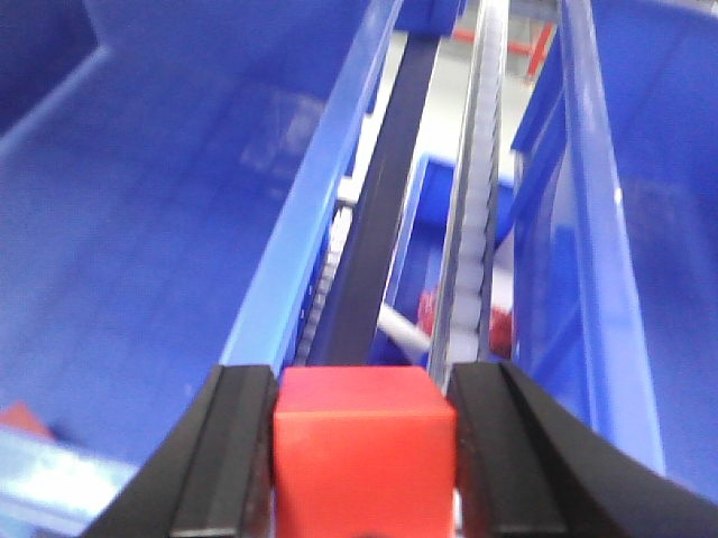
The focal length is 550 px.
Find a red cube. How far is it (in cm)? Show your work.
Position in the image: (365, 434)
Opposite edges: (274, 452), (454, 452)
Apparent size = 454 - 274 = 180 px
True size ≈ 3.1 cm
Depth = focal length * true size / apparent size = 550 * 3.1 / 180 = 9.5 cm
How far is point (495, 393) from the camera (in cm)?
9.6
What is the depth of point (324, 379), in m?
0.113
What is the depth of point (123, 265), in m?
0.418
